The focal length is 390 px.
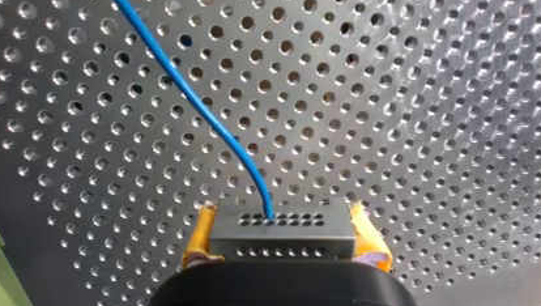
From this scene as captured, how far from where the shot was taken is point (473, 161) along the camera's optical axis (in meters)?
0.307

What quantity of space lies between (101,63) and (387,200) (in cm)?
22.5

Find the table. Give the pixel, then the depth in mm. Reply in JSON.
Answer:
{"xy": [420, 127], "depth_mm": 291}

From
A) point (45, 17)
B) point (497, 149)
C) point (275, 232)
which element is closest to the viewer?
point (275, 232)

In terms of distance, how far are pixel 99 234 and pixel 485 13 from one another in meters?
0.308

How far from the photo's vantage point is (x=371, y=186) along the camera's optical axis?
0.306 meters

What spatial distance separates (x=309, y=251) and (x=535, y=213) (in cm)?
30.4

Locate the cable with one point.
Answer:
(196, 106)

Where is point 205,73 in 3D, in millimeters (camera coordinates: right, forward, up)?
(-42, 256, 51)

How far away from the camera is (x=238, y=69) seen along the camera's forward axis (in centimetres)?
25.7

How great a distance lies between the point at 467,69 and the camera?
0.274m

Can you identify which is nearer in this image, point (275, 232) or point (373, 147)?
point (275, 232)

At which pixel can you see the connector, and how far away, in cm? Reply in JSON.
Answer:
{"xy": [282, 233], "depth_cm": 10.8}

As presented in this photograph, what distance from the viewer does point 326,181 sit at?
11.56 inches

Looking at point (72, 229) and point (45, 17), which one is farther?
point (72, 229)

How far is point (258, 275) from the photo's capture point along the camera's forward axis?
3.18 inches

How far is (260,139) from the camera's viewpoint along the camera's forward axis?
27.6 cm

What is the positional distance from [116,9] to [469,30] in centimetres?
22.6

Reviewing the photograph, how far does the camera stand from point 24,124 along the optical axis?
0.836ft

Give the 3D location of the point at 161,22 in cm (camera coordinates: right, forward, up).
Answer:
(-6.6, 24.2, 7.9)
